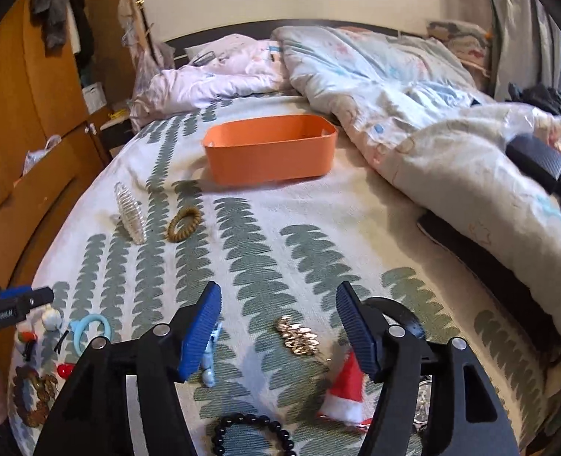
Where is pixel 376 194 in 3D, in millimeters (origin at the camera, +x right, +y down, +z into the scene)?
(135, -46, 303)

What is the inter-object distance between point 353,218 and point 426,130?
0.577 feet

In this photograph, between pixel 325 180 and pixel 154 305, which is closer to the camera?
pixel 154 305

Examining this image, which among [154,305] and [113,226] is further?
[113,226]

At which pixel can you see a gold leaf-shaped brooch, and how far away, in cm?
(298, 335), 17.1 cm

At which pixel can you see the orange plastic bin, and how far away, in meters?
(270, 152), 0.297 meters

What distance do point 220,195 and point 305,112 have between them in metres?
0.444

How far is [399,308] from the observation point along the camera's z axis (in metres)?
0.153

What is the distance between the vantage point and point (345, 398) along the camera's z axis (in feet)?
0.373

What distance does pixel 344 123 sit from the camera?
41.8cm

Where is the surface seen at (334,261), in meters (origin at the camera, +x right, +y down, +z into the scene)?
(0.055, 0.033, 0.227)

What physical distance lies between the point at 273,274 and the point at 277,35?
1.281 m

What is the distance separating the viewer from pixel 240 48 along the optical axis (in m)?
0.857

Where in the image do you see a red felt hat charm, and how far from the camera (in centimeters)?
[346, 392], 11.7 centimeters

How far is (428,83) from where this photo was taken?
0.622 meters

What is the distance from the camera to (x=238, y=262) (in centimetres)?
22.8

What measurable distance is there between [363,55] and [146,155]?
3.456ft

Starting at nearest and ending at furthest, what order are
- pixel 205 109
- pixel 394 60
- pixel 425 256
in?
pixel 425 256
pixel 205 109
pixel 394 60

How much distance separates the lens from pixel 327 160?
1.072 feet

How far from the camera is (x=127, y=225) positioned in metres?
0.297
